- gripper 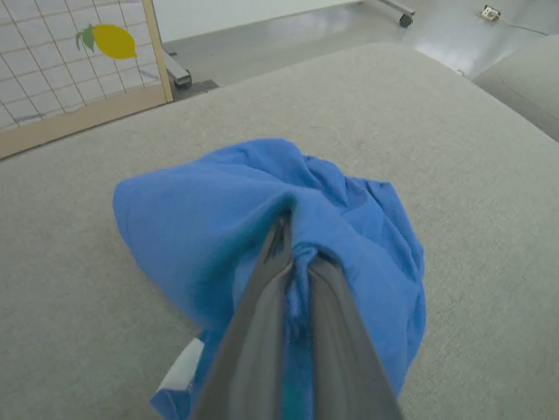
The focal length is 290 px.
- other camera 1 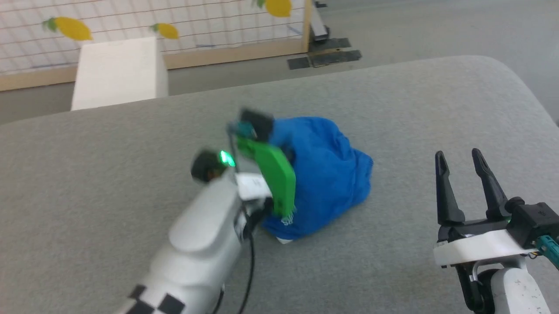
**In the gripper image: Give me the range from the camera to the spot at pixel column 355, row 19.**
About 124.9 centimeters.

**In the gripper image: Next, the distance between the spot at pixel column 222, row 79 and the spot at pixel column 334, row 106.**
About 71.7 centimeters.

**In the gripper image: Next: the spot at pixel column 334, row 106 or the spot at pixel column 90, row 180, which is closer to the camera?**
The spot at pixel column 90, row 180.

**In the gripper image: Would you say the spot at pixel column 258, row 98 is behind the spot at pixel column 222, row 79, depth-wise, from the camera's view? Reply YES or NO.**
NO.

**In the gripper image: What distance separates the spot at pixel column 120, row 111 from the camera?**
About 74.3 centimeters.

